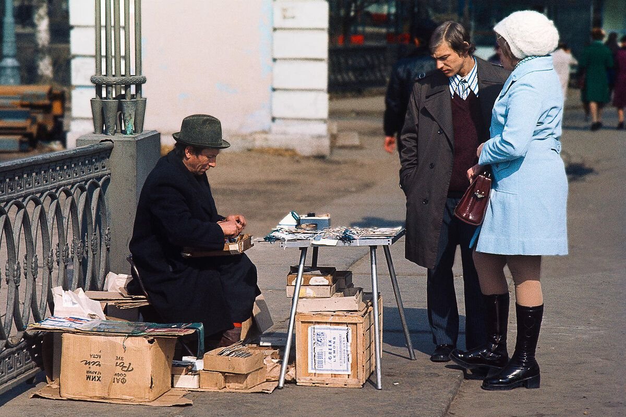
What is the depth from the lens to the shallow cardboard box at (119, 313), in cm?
994.5
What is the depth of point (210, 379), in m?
9.305
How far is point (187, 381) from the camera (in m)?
9.344
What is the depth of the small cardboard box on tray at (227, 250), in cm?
962.5
